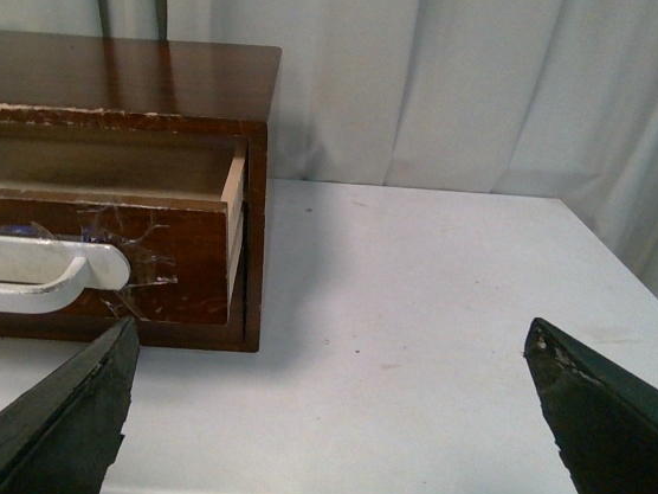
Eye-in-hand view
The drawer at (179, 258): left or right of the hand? Left
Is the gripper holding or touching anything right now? No, nothing is between its fingers and it doesn't appear to be touching anything.
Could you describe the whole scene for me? On the left of a white tabletop stands a glossy dark brown wooden cabinet, its drawer pulled out and fitted with a white handle surrounded by clear tape. The rest of the table is bare apart from a few small marks, and pale curtains hang behind it. Two dark gripper fingers reach in from the lower left and lower right.
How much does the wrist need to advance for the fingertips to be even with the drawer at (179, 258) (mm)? Approx. 131 millimetres
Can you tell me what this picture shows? A dark brown wooden cabinet with its drawer pulled open sits on a white table, with two dark gripper fingers in the foreground.
